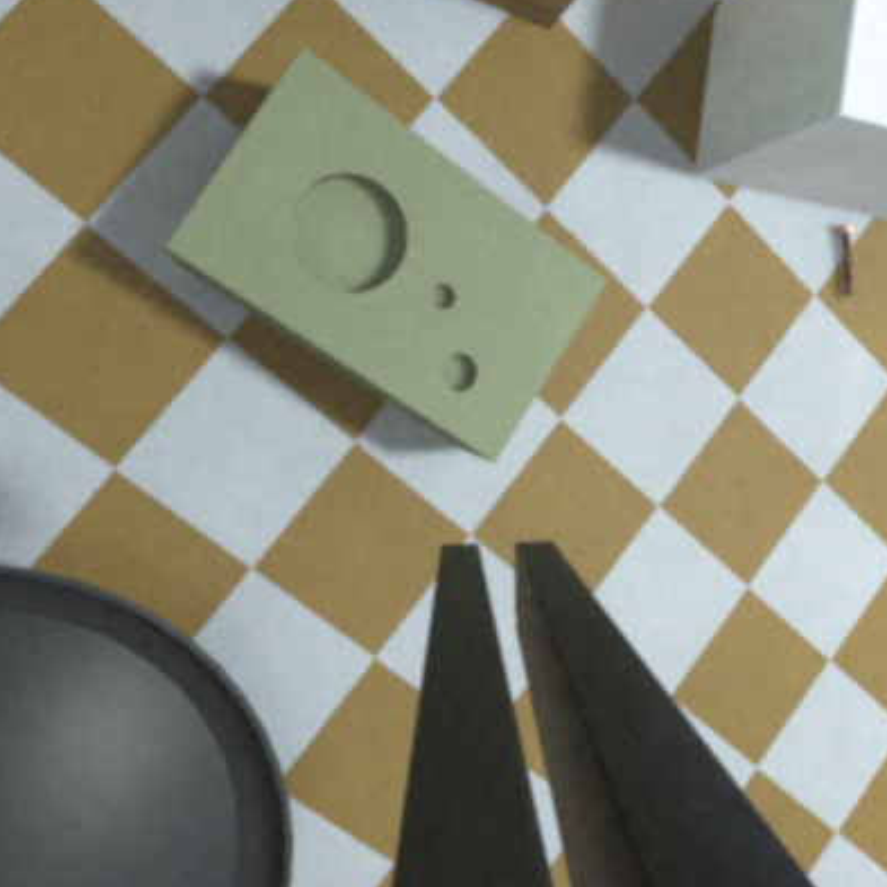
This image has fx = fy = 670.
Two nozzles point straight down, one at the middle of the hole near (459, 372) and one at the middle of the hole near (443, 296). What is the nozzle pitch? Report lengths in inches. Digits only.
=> 0.9
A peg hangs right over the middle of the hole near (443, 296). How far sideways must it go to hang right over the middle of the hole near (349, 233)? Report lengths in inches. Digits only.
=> 1.3
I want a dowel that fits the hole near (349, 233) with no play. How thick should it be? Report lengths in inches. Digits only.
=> 1.4
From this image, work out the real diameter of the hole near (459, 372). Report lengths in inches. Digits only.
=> 0.5
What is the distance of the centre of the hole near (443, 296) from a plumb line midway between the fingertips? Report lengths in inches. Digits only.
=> 2.4
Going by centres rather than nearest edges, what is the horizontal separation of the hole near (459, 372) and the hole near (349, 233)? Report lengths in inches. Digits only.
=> 2.1
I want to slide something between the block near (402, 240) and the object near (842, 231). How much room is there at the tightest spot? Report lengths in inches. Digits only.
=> 4.9
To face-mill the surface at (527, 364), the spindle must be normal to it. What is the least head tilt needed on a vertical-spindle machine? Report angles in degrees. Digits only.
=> 0
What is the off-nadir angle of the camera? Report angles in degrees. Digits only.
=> 17
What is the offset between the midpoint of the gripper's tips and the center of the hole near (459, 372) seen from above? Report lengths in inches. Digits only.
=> 1.7
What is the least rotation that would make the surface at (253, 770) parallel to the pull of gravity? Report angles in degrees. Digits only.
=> 57
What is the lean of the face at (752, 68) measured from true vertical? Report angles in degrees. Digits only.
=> 0
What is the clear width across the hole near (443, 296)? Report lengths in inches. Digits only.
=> 0.3
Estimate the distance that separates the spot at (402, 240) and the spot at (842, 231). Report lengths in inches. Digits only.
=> 7.5
